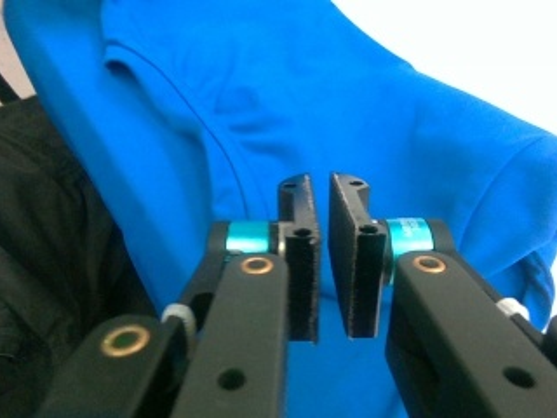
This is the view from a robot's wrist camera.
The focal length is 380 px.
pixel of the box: Box not found
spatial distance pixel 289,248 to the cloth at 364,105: 0.143 m
